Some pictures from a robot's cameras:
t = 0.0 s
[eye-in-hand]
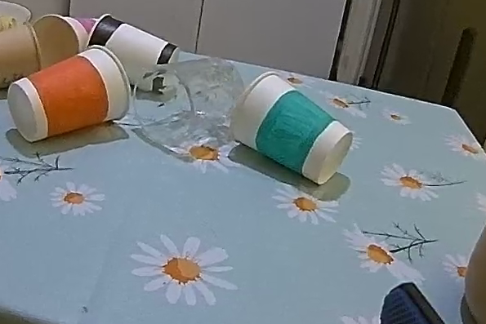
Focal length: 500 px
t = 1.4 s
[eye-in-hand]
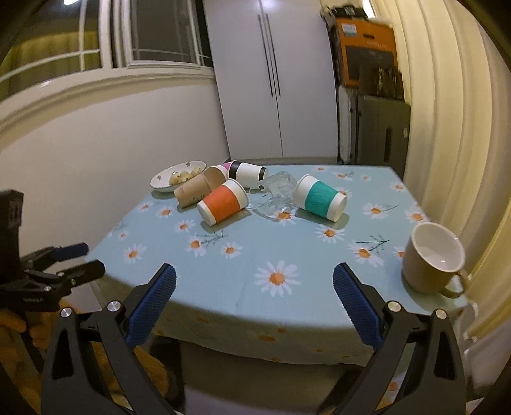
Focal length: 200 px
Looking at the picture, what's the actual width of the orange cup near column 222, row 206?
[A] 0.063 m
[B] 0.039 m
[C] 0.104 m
A
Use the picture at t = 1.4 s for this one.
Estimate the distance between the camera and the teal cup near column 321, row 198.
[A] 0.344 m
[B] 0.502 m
A
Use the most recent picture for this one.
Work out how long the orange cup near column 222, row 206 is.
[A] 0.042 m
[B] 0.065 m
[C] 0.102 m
C
